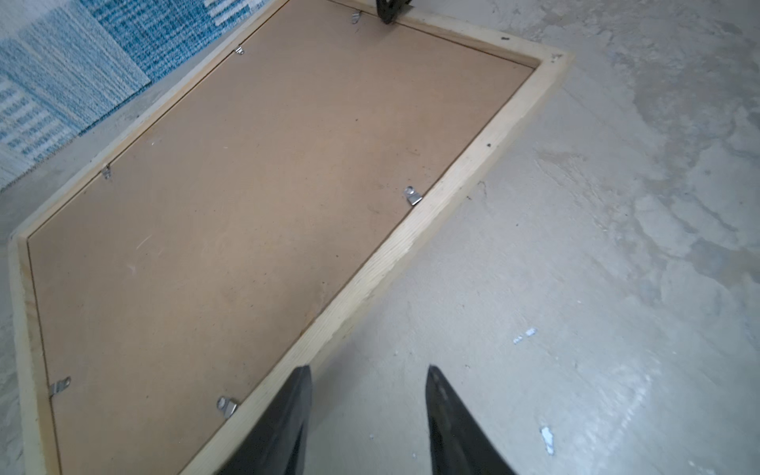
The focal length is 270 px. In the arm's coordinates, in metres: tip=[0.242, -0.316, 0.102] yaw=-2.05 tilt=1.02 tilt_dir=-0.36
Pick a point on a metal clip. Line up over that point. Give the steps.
Metal clip: pixel (225, 404)
Going straight down, the gripper lands at: (392, 390)
Gap right in the picture ~ -0.110 m
Gap up in the picture ~ -0.007 m
Picture right, in the arm's axes = (cos(yaw), sin(yaw)) = (cos(-2.05), sin(-2.05)) = (-0.461, -0.887)
Picture up, in the arm's axes = (-sin(yaw), cos(yaw)) = (0.887, -0.461)
Move = gap right * picture right + gap up * picture up = -0.110 * (-0.461, -0.887) + (-0.007) * (0.887, -0.461) = (0.045, 0.101) m
New position = tip + move = (0.242, -0.316) + (0.045, 0.101) = (0.287, -0.215) m
Length of the move = sqrt(0.045**2 + 0.101**2) = 0.111 m
Lined up before moving (within 0.02 m)? 0.111 >= 0.02, so no
